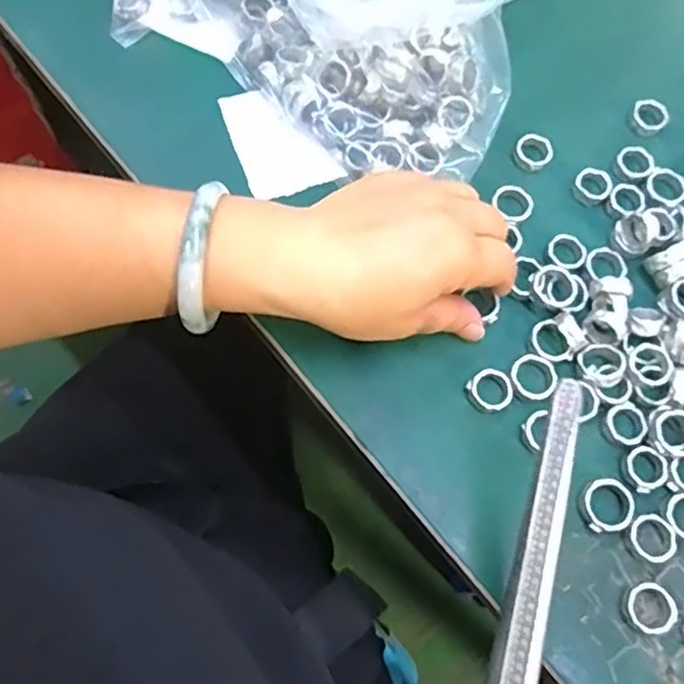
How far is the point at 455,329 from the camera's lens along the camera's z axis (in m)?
0.325

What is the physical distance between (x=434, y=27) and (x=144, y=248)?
0.609ft

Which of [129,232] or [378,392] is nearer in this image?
[129,232]

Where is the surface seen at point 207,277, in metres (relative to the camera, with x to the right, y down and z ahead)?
(-0.056, -0.027, 0.268)

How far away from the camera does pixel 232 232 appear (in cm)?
27.2

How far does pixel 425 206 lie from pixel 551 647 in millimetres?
205

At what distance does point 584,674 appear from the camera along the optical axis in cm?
29.4

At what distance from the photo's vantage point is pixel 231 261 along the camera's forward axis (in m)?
0.269

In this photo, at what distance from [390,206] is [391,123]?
3.69 inches

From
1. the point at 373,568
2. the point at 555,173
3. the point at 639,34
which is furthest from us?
the point at 373,568

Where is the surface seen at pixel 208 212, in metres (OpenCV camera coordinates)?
(-0.056, -0.054, 0.270)

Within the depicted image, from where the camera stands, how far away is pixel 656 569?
30.9 centimetres

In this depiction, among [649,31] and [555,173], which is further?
[649,31]

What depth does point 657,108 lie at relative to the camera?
0.386 m

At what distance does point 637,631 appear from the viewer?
298mm

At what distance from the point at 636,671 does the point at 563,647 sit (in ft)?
0.113

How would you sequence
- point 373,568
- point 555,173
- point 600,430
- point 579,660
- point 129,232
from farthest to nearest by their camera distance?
point 373,568, point 555,173, point 600,430, point 579,660, point 129,232

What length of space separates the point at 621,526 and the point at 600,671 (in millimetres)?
64

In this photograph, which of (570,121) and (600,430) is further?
(570,121)

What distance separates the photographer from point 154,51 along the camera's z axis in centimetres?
40.3

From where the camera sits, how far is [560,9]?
1.353 ft

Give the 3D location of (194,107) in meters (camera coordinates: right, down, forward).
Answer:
(-0.099, -0.157, 0.431)

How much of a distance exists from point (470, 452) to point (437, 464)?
0.018m
